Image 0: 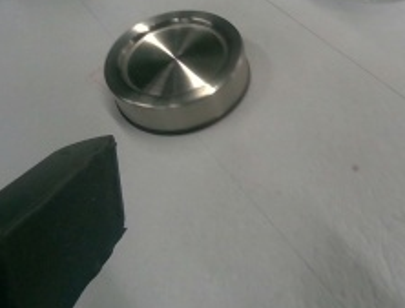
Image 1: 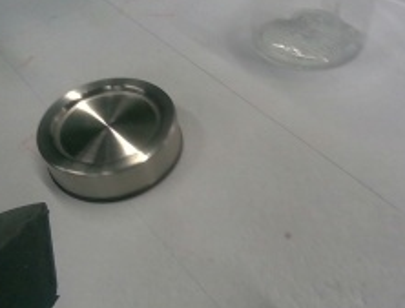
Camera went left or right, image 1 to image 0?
left
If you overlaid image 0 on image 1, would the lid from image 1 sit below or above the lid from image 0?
below
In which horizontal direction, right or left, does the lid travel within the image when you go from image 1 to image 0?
right
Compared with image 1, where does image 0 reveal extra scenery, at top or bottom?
bottom
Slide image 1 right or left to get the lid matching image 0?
right
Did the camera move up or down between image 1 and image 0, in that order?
down
